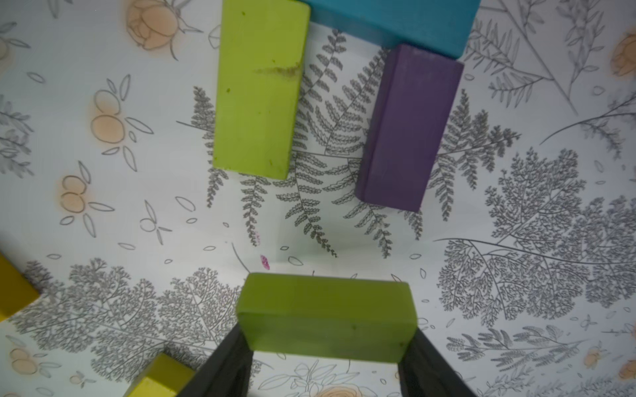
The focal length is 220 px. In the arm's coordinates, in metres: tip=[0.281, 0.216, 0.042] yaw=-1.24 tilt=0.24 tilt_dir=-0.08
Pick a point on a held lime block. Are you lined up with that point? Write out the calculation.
Held lime block: at (327, 309)
Spot straight below the gripper: (322, 326)
Offset right in the image ≈ 0.000 m
Offset up in the image ≈ 0.021 m
Image right, in the arm's axes = (cos(yaw), sin(yaw)) = (cos(-1.24), sin(-1.24)) = (0.325, -0.946)
Image up, in the arm's axes = (-sin(yaw), cos(yaw)) = (0.946, 0.325)
Move = offset right * image right + offset up * image up = 0.000 * (0.325, -0.946) + 0.021 * (0.946, 0.325) = (0.020, 0.007) m
Goal = tip + move = (0.281, 0.216) + (0.020, 0.007) = (0.301, 0.223) m
Length of the move = sqrt(0.020^2 + 0.007^2) = 0.021 m
Lined up (within 0.02 m)? 0.021 >= 0.02, so no
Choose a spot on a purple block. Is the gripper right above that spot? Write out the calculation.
Purple block: at (406, 127)
Spot straight below the gripper: (322, 326)
Offset right in the image ≈ 0.036 m
Offset up in the image ≈ 0.077 m
Image right, in the arm's axes = (cos(yaw), sin(yaw)) = (cos(-1.24), sin(-1.24)) = (0.325, -0.946)
Image up, in the arm's axes = (-sin(yaw), cos(yaw)) = (0.946, 0.325)
Move = offset right * image right + offset up * image up = 0.036 * (0.325, -0.946) + 0.077 * (0.946, 0.325) = (0.085, -0.009) m
Goal = tip + move = (0.281, 0.216) + (0.085, -0.009) = (0.366, 0.207) m
Length of the move = sqrt(0.085^2 + (-0.009)^2) = 0.085 m
Lined up (within 0.02 m)? 0.085 >= 0.02, so no
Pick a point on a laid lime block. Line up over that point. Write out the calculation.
Laid lime block: at (260, 89)
Spot straight below the gripper: (322, 326)
Offset right in the image ≈ -0.022 m
Offset up in the image ≈ 0.089 m
Image right, in the arm's axes = (cos(yaw), sin(yaw)) = (cos(-1.24), sin(-1.24)) = (0.325, -0.946)
Image up, in the arm's axes = (-sin(yaw), cos(yaw)) = (0.946, 0.325)
Move = offset right * image right + offset up * image up = -0.022 * (0.325, -0.946) + 0.089 * (0.946, 0.325) = (0.077, 0.050) m
Goal = tip + move = (0.281, 0.216) + (0.077, 0.050) = (0.358, 0.266) m
Length of the move = sqrt(0.077^2 + 0.050^2) = 0.092 m
Already lined up (within 0.02 m)? 0.092 >= 0.02, so no
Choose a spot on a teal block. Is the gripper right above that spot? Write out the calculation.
Teal block: at (395, 20)
Spot straight below the gripper: (322, 326)
Offset right in the image ≈ 0.028 m
Offset up in the image ≈ 0.113 m
Image right, in the arm's axes = (cos(yaw), sin(yaw)) = (cos(-1.24), sin(-1.24)) = (0.325, -0.946)
Image up, in the arm's axes = (-sin(yaw), cos(yaw)) = (0.946, 0.325)
Move = offset right * image right + offset up * image up = 0.028 * (0.325, -0.946) + 0.113 * (0.946, 0.325) = (0.116, 0.010) m
Goal = tip + move = (0.281, 0.216) + (0.116, 0.010) = (0.397, 0.226) m
Length of the move = sqrt(0.116^2 + 0.010^2) = 0.116 m
Lined up (within 0.02 m)? 0.116 >= 0.02, so no
